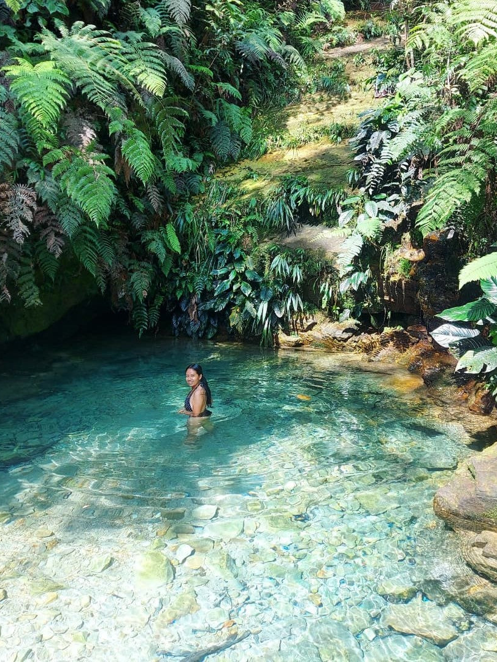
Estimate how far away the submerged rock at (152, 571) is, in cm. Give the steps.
Edge pixels: (134, 569), (174, 569)
Real size ~ 21.5 cm
Size in pixels = 174 - 134 = 40 px
Focal length ~ 520 px
Depth = focal length * real size / size in pixels = 520 * 21.5 / 40 = 279.5 cm
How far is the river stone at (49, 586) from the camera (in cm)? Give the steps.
Edge pixels: (30, 589), (62, 584)
Real size ~ 17.0 cm
Size in pixels = sqrt((62 - 30)**2 + (589 - 584)**2) = 32 px
Depth = focal length * real size / size in pixels = 520 * 17.0 / 32 = 276.2 cm
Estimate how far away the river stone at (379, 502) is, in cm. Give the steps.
Edge pixels: (361, 506), (394, 495)
Real size ~ 23.0 cm
Size in pixels = sqrt((394 - 361)**2 + (506 - 495)**2) = 35 px
Depth = focal length * real size / size in pixels = 520 * 23.0 / 35 = 341.7 cm
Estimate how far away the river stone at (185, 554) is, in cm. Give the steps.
Edge pixels: (175, 560), (191, 546)
Real size ~ 11.5 cm
Size in pixels = sqrt((191 - 175)**2 + (560 - 546)**2) = 21 px
Depth = focal length * real size / size in pixels = 520 * 11.5 / 21 = 284.8 cm
